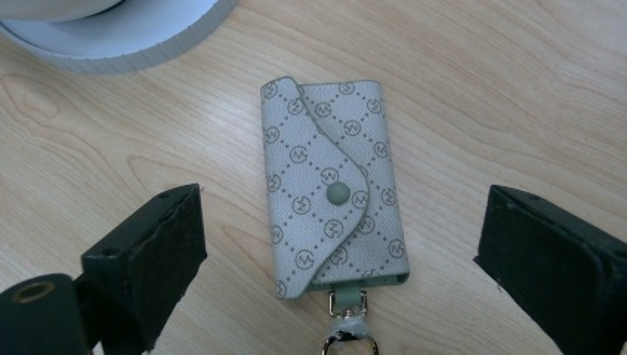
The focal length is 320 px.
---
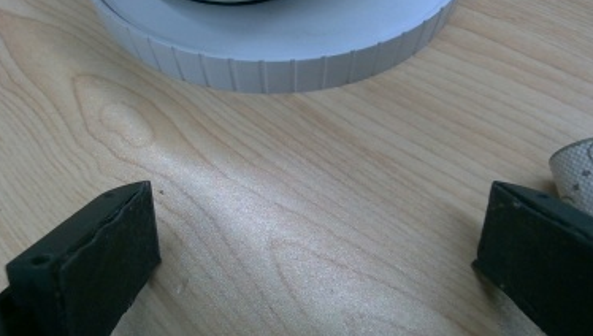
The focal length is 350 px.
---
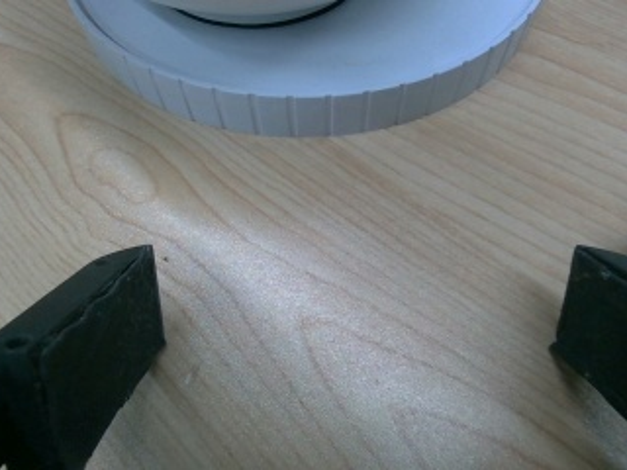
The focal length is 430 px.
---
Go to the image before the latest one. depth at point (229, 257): 9.6 centimeters
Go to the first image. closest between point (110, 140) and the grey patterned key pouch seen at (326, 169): the grey patterned key pouch seen at (326, 169)
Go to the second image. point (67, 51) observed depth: 13.2 centimeters
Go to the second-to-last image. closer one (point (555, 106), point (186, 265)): point (186, 265)
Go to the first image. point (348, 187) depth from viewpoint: 15.0 centimeters
